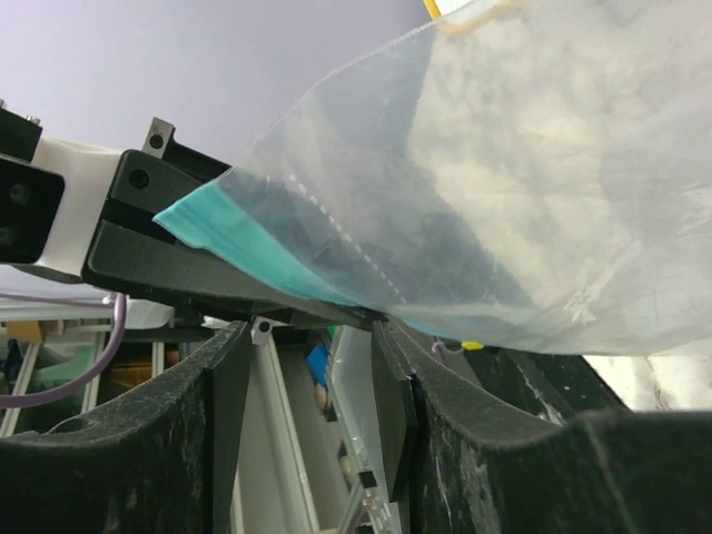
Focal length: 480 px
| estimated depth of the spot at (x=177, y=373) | 0.098 meters |
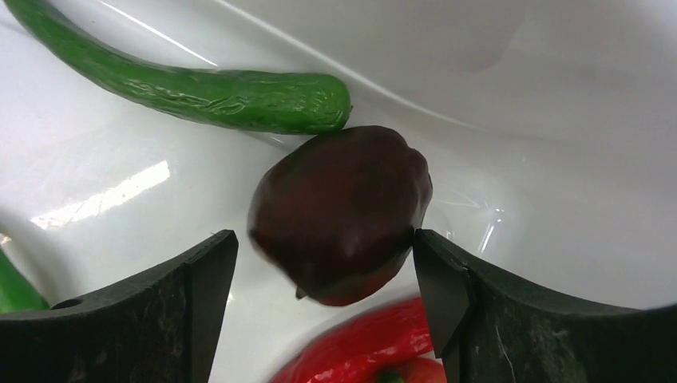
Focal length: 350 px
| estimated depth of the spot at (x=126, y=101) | 0.162 meters |
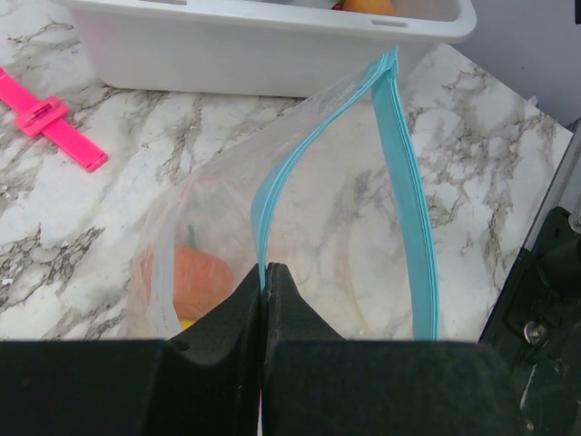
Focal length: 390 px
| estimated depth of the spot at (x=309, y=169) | 0.464 meters |
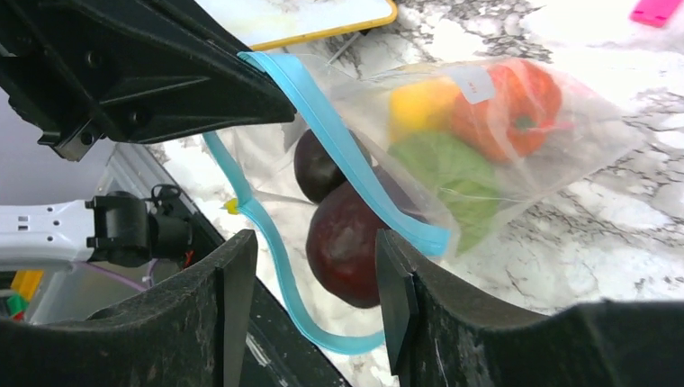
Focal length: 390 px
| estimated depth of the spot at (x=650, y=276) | 0.297 meters |
